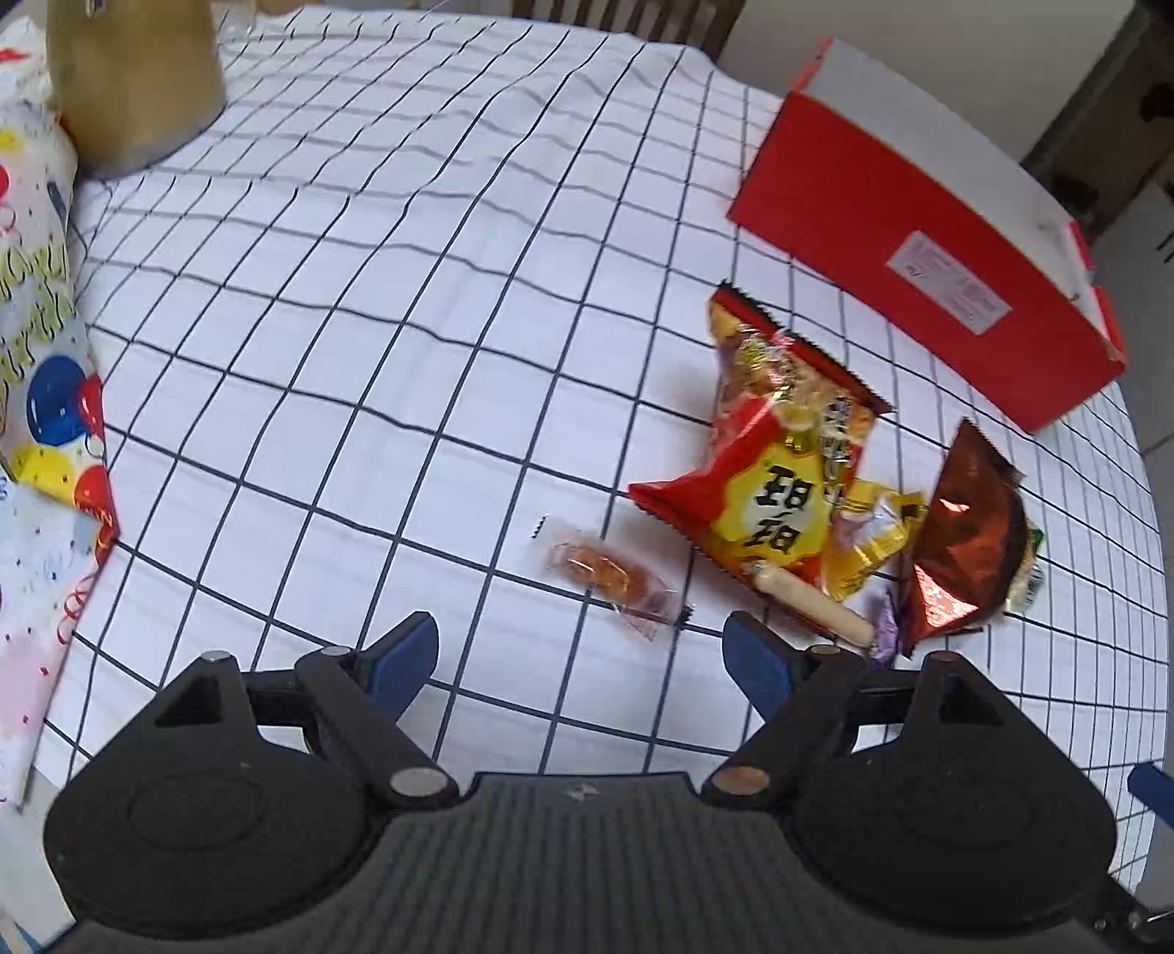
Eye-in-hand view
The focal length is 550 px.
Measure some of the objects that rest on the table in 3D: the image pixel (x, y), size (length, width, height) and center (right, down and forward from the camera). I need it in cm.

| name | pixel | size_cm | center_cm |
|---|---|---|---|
| red snack bag | [792, 425] | [9.0, 8.6, 6.6] | [6.9, -0.8, 21.0] |

